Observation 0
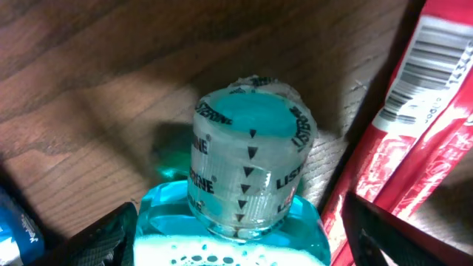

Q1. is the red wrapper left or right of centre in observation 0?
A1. right

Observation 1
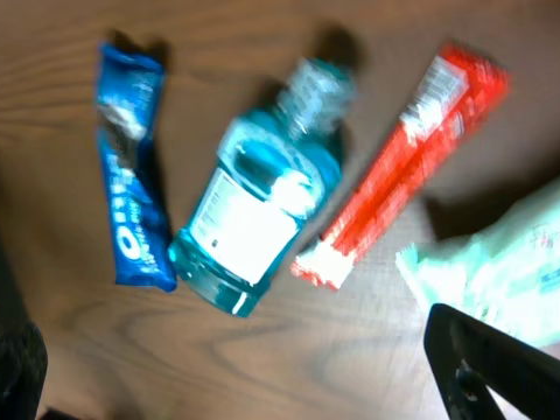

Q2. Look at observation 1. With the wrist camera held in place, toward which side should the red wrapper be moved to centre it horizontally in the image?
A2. left

